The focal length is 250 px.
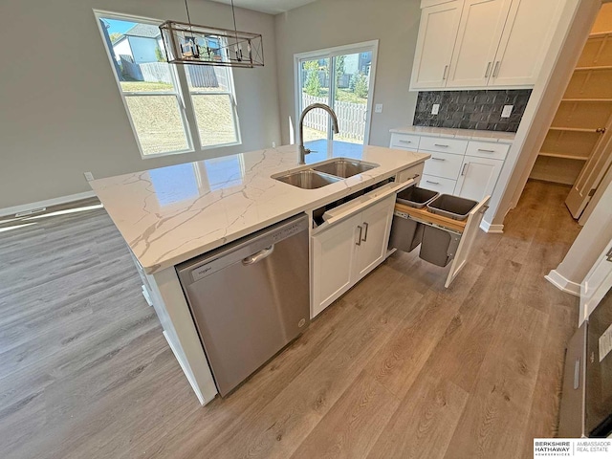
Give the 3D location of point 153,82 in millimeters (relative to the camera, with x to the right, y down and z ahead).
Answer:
(-2285, -2199, 3676)

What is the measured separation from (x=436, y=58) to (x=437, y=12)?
0.42 m

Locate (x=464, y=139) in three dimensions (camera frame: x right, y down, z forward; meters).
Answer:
(1.67, -0.95, 2.58)

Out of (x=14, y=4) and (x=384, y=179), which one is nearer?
(x=384, y=179)

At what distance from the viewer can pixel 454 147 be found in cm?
269

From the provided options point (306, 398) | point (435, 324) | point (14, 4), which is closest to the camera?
point (306, 398)

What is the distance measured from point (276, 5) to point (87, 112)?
10.6ft

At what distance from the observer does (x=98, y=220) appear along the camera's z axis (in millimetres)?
3016

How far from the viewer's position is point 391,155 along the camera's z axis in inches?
78.5

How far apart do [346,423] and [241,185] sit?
1.28m

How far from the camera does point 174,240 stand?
0.84m

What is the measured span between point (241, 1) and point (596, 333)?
17.4 ft

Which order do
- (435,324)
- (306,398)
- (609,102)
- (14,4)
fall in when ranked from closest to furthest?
(306,398) → (435,324) → (14,4) → (609,102)

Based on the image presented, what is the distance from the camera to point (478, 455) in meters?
1.03

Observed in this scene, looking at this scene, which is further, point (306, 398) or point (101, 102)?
point (101, 102)

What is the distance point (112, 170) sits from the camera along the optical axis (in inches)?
143

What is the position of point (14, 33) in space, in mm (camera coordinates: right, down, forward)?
(-3183, -2138, 2682)

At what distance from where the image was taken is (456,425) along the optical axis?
113 cm

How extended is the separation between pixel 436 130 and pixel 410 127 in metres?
0.41

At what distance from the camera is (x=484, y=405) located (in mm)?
1195

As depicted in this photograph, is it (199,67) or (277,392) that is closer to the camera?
(277,392)

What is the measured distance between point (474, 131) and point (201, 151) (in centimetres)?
415

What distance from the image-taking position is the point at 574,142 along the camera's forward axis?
355 cm
